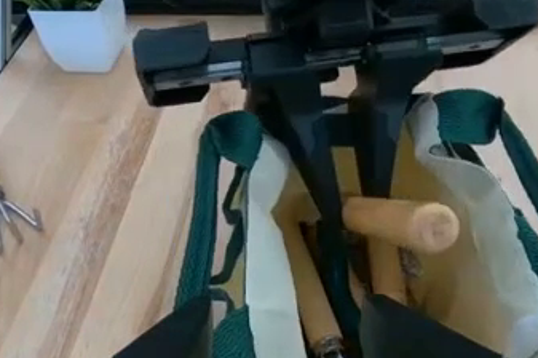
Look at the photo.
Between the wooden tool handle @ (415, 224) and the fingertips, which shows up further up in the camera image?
the wooden tool handle @ (415, 224)
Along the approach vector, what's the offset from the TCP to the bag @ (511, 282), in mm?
66 millimetres
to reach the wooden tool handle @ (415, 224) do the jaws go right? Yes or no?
yes
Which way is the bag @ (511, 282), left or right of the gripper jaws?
right
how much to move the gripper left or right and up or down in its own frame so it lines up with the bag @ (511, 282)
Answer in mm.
right 86 millimetres, then down 25 millimetres
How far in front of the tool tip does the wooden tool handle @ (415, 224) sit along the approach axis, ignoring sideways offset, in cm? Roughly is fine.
8 centimetres
